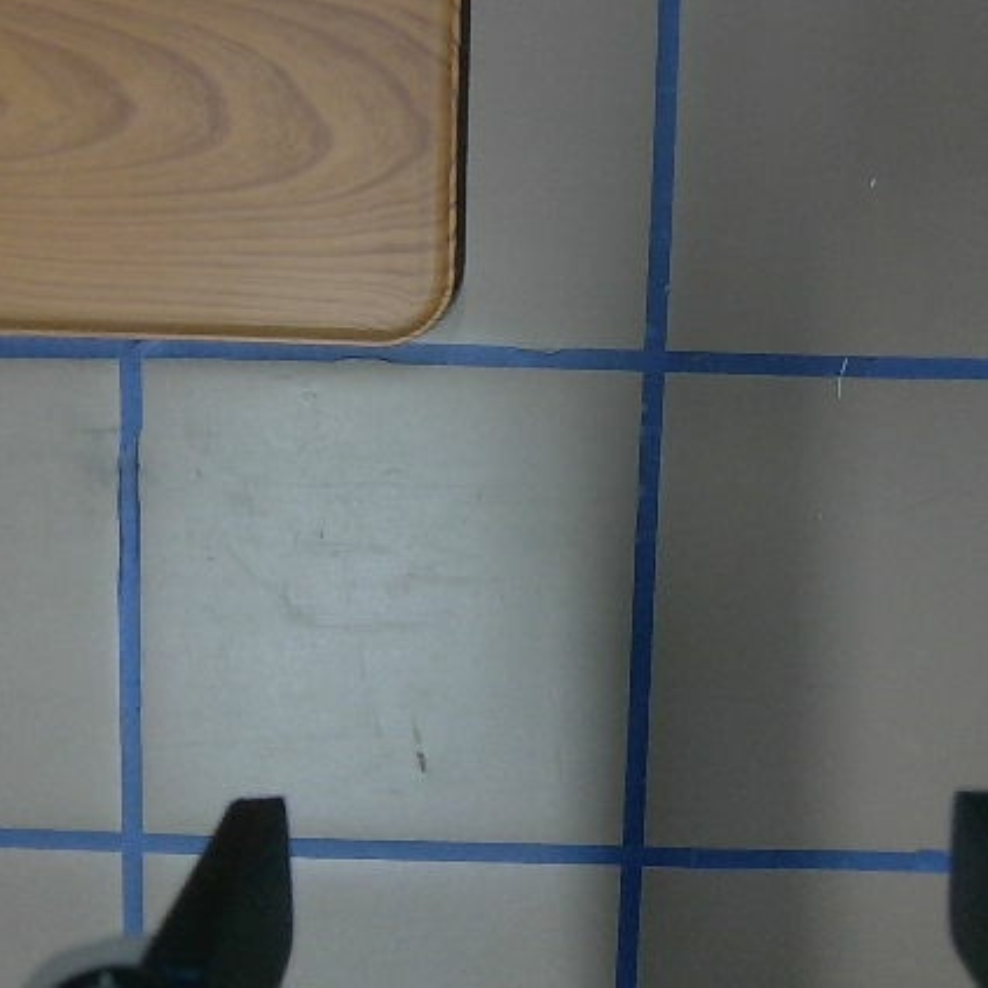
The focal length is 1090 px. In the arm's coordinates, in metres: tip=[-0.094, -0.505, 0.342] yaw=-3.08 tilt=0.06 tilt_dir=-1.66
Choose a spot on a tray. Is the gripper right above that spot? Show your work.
Tray: pixel (97, 99)
Going straight down, the gripper lands at: (554, 515)
Error right in the image ≈ -0.201 m
Error up in the image ≈ 0.193 m
Image right, in the arm's axes = (cos(yaw), sin(yaw)) = (cos(-3.08), sin(-3.08)) = (-0.998, -0.062)
Image up, in the arm's axes = (-sin(yaw), cos(yaw)) = (0.062, -0.998)
Move = error right × image right + error up × image up = -0.201 × (-0.998, -0.062) + 0.193 × (0.062, -0.998) = (0.213, -0.180) m
New position = tip + move = (-0.094, -0.505) + (0.213, -0.180) = (0.119, -0.685) m
Length of the move = √(0.213² + (-0.180)²) = 0.279 m
Lined up (within 0.02 m)? 0.279 ≥ 0.02, so no
